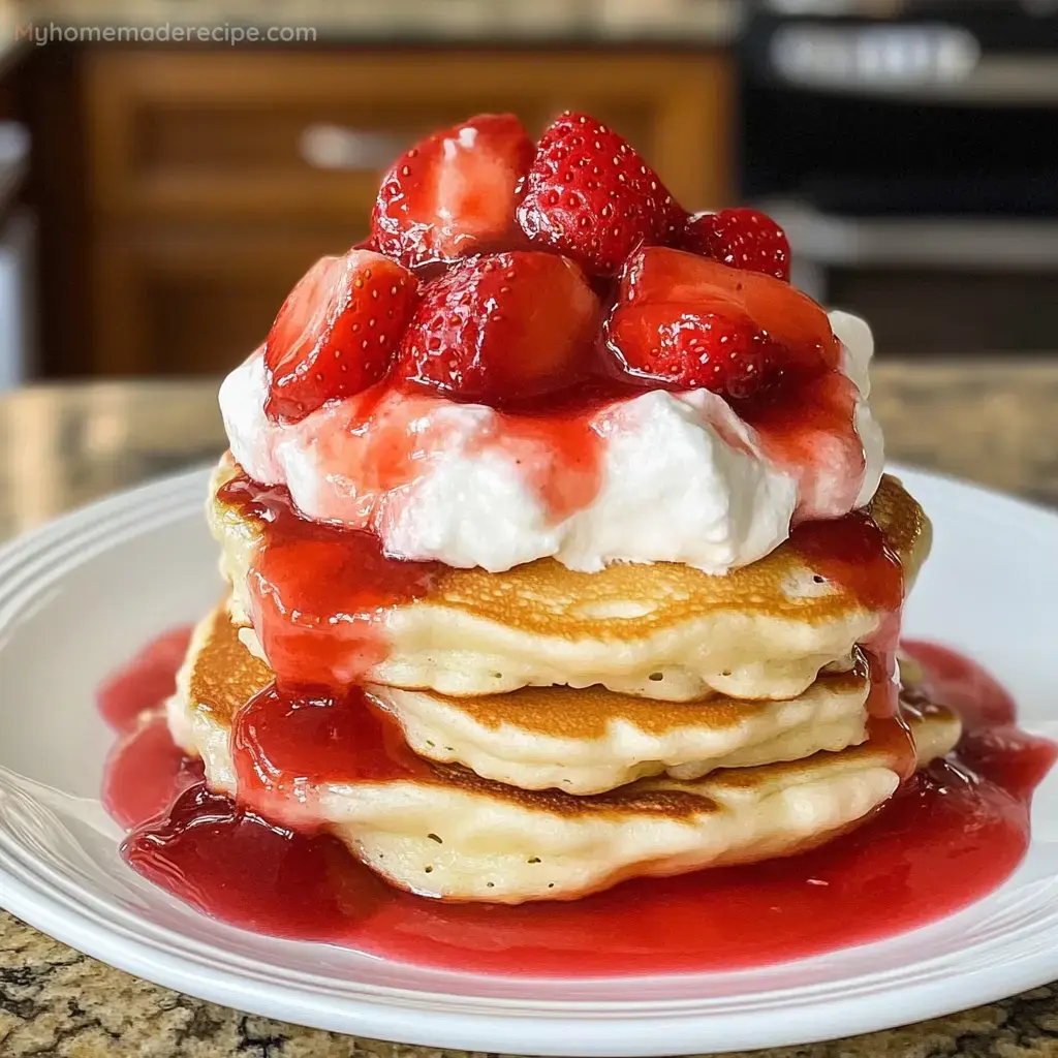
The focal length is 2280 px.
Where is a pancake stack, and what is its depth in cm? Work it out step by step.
Location: (560, 714)
Edges: (168, 714), (952, 714)
Size in pixels = 952 - 168 = 784 px
Physical size ≈ 11.2 cm
Distance = focal length × physical size / size in pixels = 2280 × 11.2 / 784 = 32.6 cm
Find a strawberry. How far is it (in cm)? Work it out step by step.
Location: (714, 324)
Edges: (615, 306), (839, 348)
Size in pixels = √((839 - 615)² + (348 - 306)²) = 228 px
Physical size ≈ 3.4 cm
Distance = focal length × physical size / size in pixels = 2280 × 3.4 / 228 = 34.0 cm
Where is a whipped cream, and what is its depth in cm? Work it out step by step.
Location: (548, 492)
Edges: (236, 455), (876, 481)
Size in pixels = √((876 - 236)² + (481 - 455)²) = 641 px
Physical size ≈ 9.1 cm
Distance = focal length × physical size / size in pixels = 2280 × 9.1 / 641 = 32.4 cm
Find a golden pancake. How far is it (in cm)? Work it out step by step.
Location: (543, 827)
Edges: (174, 737), (952, 747)
Size in pixels = √((952 - 174)² + (747 - 737)²) = 778 px
Physical size ≈ 11.2 cm
Distance = focal length × physical size / size in pixels = 2280 × 11.2 / 778 = 32.8 cm
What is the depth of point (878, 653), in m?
0.345
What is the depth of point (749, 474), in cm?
32.4
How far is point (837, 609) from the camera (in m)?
0.327
